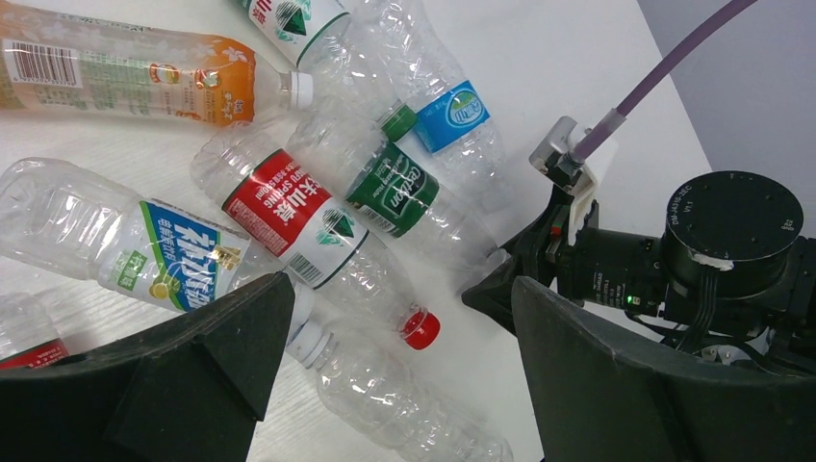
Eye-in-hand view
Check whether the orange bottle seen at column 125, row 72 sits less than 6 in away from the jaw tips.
Nope.

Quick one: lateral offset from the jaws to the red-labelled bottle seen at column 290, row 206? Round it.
8 cm to the left.

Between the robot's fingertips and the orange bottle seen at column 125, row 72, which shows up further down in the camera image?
The robot's fingertips.

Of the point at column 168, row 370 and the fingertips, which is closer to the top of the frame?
The fingertips.

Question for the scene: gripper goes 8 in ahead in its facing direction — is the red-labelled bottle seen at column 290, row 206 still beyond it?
Nope.

